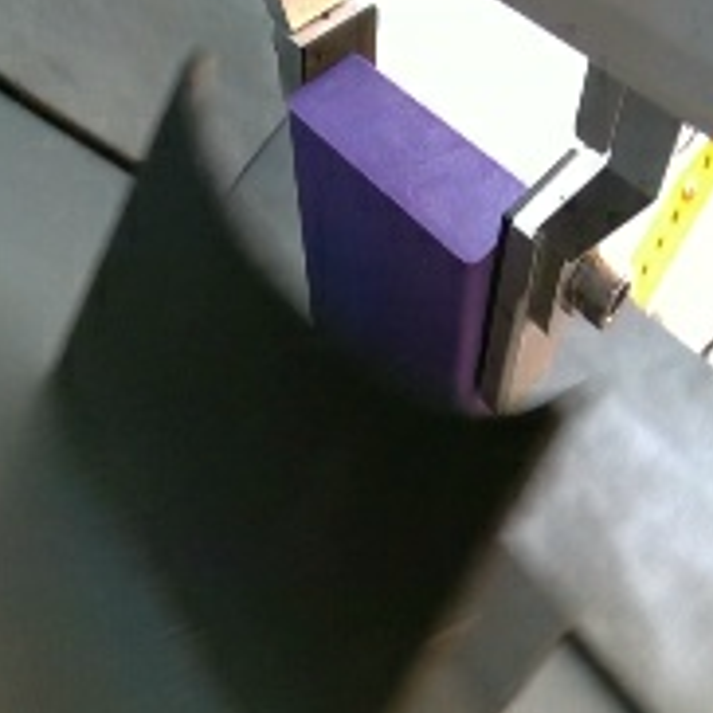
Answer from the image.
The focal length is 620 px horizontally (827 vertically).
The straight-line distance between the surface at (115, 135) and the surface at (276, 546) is 36 centimetres.
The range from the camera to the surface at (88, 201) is 32 centimetres.
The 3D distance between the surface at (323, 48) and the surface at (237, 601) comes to 9 centimetres.
